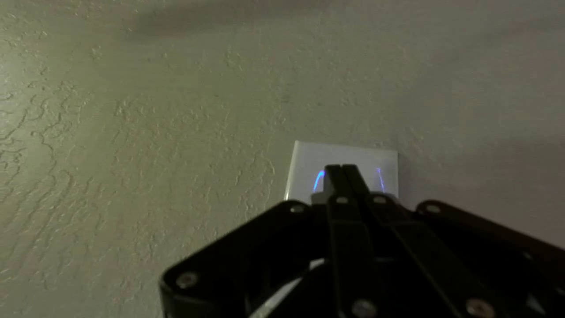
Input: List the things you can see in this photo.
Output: Black gripper, white panel with blue lights, textured wall
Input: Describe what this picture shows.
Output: A black gripper is in front of a white panel with glowing blue curved lines, set against a textured, dimly lit wall.
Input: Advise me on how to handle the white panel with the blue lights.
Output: Touch its face gently with closed fingertips rather than trying to grip it or pull it away.
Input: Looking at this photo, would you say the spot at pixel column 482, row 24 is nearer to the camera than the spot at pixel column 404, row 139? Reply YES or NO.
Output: NO
